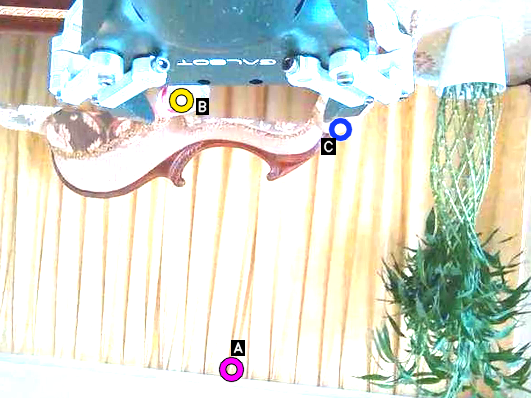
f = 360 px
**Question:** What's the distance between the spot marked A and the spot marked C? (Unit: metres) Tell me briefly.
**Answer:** Straight line: 1.92 metres.

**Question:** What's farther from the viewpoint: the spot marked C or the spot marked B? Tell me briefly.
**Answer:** I think the spot marked C.

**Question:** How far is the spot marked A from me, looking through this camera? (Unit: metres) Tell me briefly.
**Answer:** Roughly 2.67 metres.

